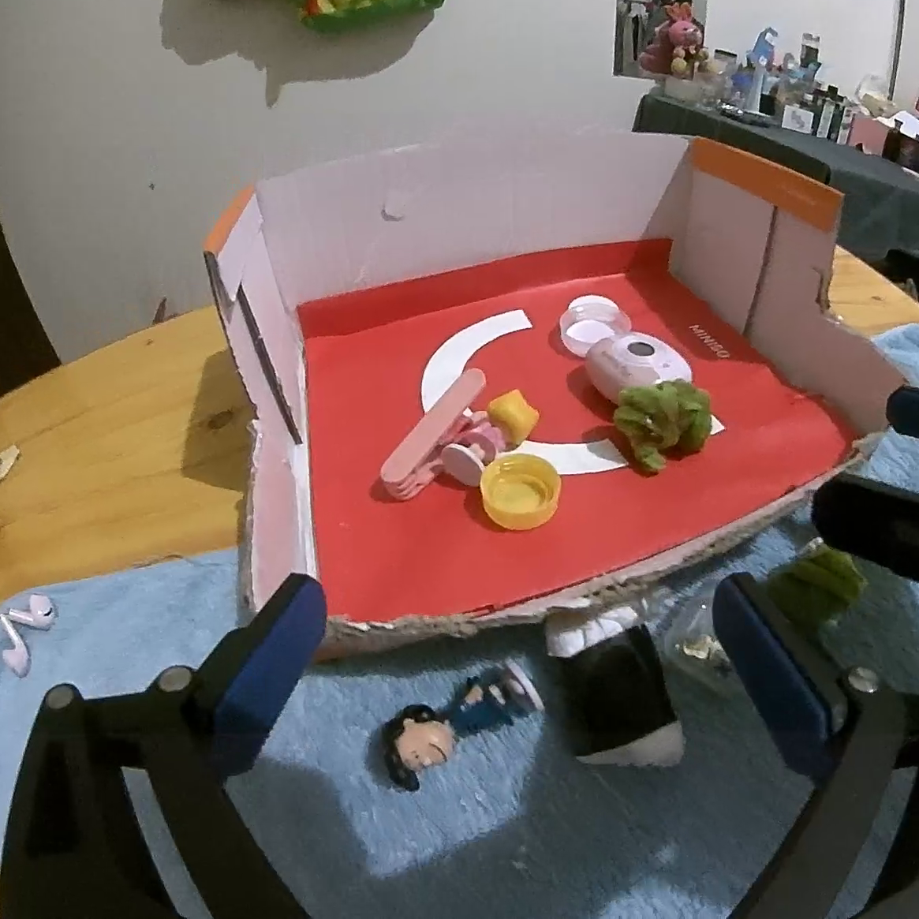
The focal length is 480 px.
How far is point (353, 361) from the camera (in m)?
0.26
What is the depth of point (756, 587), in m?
0.10
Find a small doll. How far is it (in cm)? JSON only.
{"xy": [419, 739], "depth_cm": 12.0}
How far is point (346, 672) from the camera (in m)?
0.15
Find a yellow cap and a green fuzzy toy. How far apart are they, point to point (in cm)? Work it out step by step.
Yellow cap: at (519, 486), depth ~ 18.7 cm
Green fuzzy toy: at (668, 415), depth ~ 18.9 cm
Gap in the image plane ~ 6.7 cm
Depth gap = 18.9 - 18.7 = 0.2 cm
Straight-line distance = sqrt(gap in the image plane**2 + depth gap**2) = sqrt(6.7**2 + 0.2**2) = 6.7 cm
